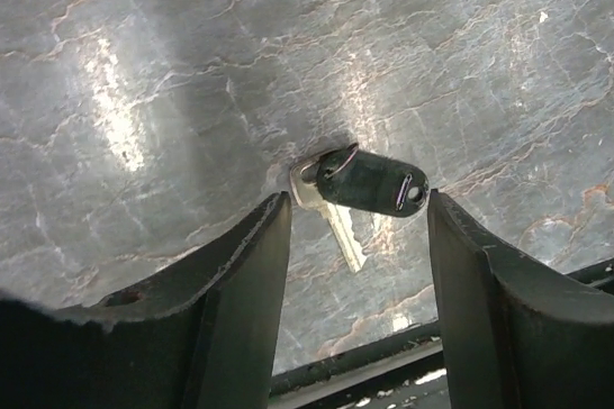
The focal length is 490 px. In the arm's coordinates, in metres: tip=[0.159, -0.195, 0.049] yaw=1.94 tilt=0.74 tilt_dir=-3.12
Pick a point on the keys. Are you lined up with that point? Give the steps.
Keys: at (370, 183)
Going straight down, the gripper lands at: (332, 178)
Offset right in the image ≈ 0.015 m
Offset up in the image ≈ -0.004 m
Image right, in the arm's axes = (cos(yaw), sin(yaw)) = (cos(1.94), sin(1.94)) = (-0.361, 0.933)
Image up, in the arm's axes = (-sin(yaw), cos(yaw)) = (-0.933, -0.361)
Move = offset right * image right + offset up * image up = 0.015 * (-0.361, 0.933) + (-0.004) * (-0.933, -0.361) = (-0.002, 0.015) m
Goal = tip + move = (0.159, -0.195) + (-0.002, 0.015) = (0.157, -0.180) m
Distance to move = sqrt((-0.002)^2 + 0.015^2) = 0.015 m
Lined up (within 0.02 m)? 0.015 < 0.02, so yes
